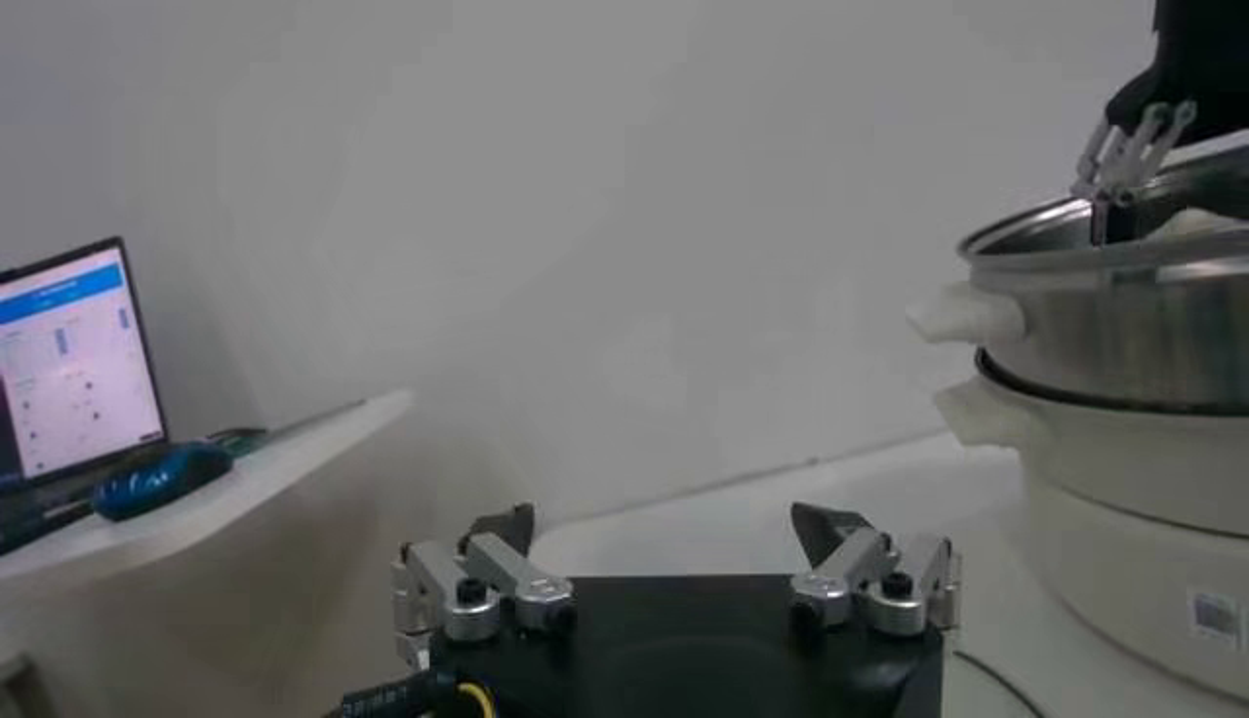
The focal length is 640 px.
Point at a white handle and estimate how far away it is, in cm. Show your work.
Pixel: (968, 315)
Edge pixels: (906, 310), (1023, 315)
Size in pixels = sqrt((1023 - 906)^2 + (315 - 310)^2) = 117 px
True size: about 6.5 cm
Depth = focal length * true size / size in pixels = 640 * 6.5 / 117 = 35.6 cm
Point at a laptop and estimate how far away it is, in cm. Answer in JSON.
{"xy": [80, 400], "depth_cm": 68.3}
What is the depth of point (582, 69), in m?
0.64
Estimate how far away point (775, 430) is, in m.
0.69
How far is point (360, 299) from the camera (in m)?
0.72
